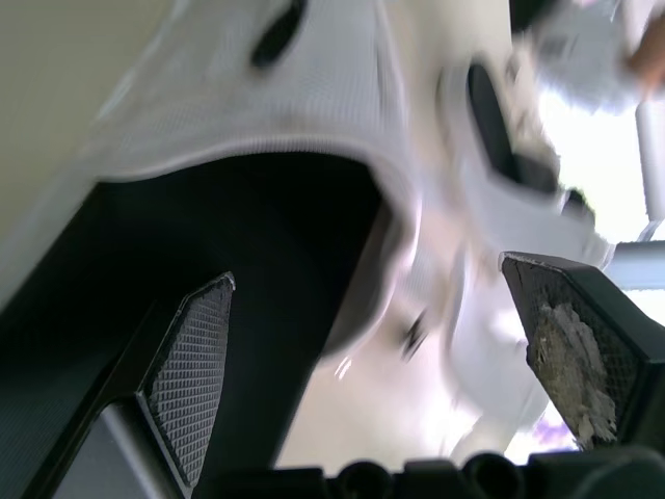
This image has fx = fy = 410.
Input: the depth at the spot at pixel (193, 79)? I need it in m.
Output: 0.101 m
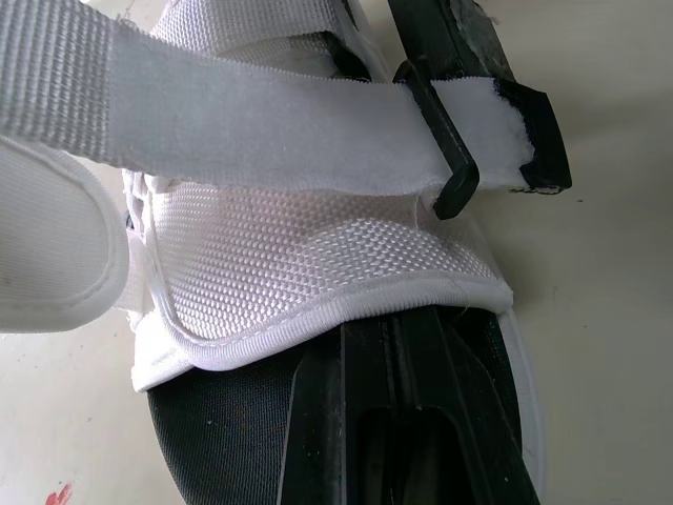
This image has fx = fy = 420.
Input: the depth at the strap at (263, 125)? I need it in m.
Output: 0.067 m
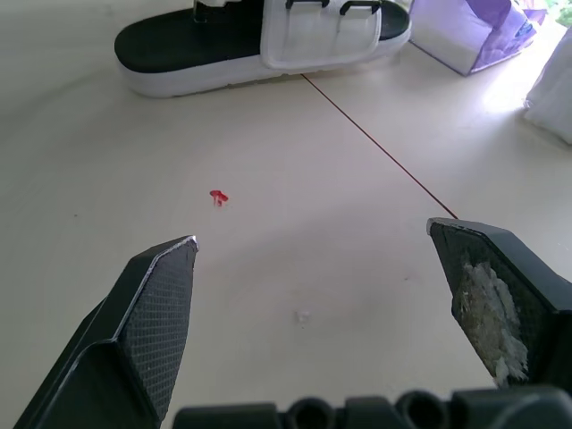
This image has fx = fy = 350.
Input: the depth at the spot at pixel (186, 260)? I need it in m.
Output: 0.097 m
